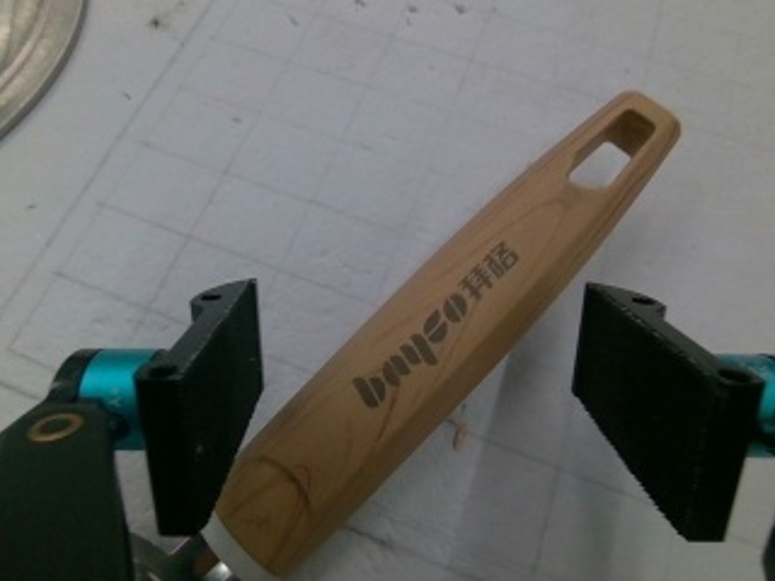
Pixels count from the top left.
Prompt: To pick up the wooden handle, how wide is it across?
Response: 2.3 cm.

Prompt: Please tell me how long the wooden handle is.
Response: 11.7 cm.

